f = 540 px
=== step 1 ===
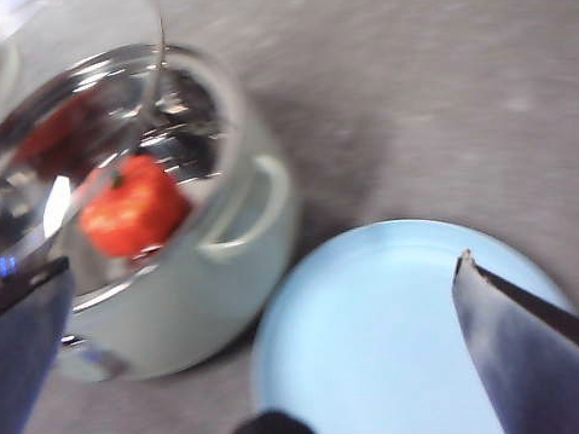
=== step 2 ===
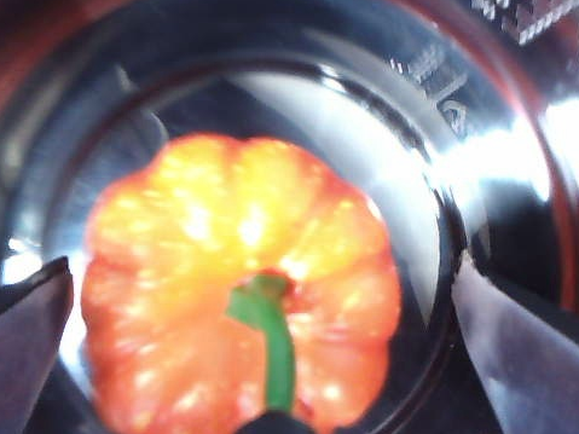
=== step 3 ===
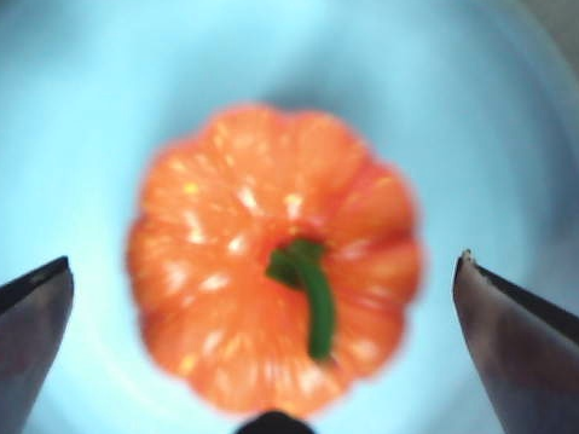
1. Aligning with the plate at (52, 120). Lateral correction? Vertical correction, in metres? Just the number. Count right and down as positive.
-0.067, -0.024
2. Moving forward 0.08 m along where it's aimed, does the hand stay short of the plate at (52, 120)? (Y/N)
N
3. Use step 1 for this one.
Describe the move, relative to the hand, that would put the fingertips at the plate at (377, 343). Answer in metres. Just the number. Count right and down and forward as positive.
0.076, 0.173, 0.185
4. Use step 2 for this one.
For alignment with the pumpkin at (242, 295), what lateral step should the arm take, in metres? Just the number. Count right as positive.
-0.004
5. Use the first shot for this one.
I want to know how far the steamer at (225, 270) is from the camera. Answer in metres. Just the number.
0.340
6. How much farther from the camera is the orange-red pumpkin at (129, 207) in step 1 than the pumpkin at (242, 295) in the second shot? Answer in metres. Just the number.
0.281
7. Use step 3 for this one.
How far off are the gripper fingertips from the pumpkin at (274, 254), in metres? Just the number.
0.016
